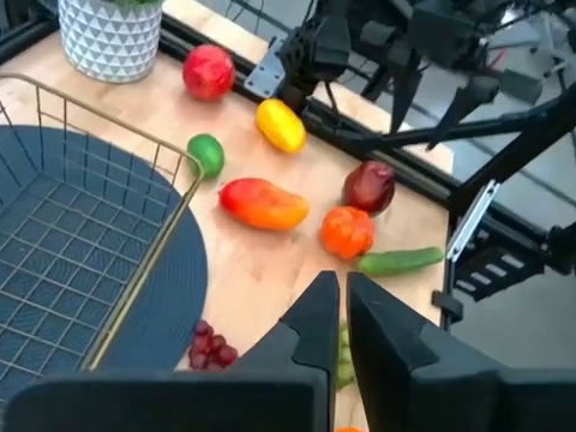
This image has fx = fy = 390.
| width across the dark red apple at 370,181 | 7.5 cm. |
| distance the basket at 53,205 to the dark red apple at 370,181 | 41.4 cm. |
